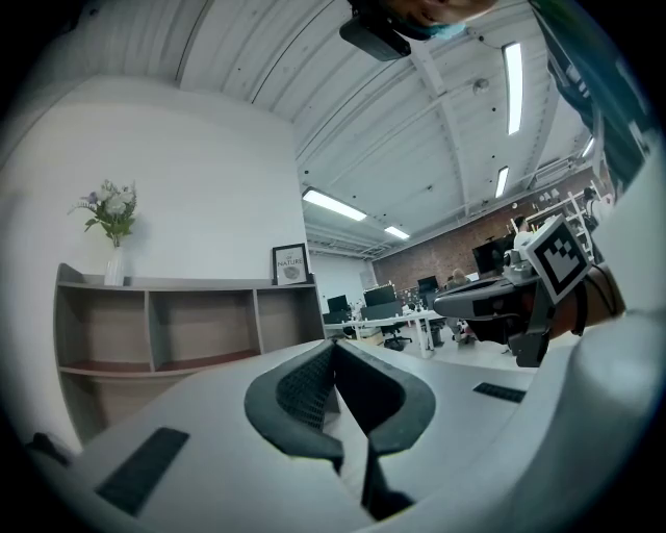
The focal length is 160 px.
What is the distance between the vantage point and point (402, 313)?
2439mm

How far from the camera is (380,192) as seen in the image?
279.9 centimetres

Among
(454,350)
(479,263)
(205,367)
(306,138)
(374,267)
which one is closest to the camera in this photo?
(205,367)

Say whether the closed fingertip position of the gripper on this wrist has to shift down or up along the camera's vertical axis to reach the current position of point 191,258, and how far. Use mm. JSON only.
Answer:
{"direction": "up", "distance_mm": 73}

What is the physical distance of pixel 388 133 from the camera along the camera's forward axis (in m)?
1.51

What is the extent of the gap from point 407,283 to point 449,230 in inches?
93.08

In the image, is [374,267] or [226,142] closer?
[226,142]

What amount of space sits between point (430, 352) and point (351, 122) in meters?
3.68

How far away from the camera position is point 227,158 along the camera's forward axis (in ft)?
2.22

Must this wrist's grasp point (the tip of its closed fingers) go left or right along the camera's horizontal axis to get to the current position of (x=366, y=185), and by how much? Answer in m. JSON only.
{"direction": "right", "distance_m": 0.587}

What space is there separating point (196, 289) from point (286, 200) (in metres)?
0.71

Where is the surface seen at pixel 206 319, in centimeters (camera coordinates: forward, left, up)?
(45.4, 45.3, -19.8)

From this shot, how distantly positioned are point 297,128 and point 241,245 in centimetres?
158.1

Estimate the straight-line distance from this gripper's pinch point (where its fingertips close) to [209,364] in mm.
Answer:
491

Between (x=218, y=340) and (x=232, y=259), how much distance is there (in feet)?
1.06

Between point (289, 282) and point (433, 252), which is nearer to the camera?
point (289, 282)

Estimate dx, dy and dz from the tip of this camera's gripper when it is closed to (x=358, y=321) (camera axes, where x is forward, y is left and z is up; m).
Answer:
(3.000, -0.516, -1.134)

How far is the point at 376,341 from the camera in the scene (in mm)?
3014

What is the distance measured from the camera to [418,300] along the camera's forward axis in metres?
2.55

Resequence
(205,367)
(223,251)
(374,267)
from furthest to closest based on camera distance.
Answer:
1. (374,267)
2. (223,251)
3. (205,367)

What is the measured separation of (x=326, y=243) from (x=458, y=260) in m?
4.29

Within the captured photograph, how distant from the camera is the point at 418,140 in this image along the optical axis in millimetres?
1689

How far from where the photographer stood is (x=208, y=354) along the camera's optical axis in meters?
0.42

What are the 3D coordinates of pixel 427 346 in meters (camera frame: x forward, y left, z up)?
(2.551, -1.811, -1.588)

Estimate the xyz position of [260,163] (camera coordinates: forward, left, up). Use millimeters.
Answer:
(832, 454, 628)

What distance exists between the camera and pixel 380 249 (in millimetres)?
5511

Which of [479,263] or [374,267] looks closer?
[479,263]
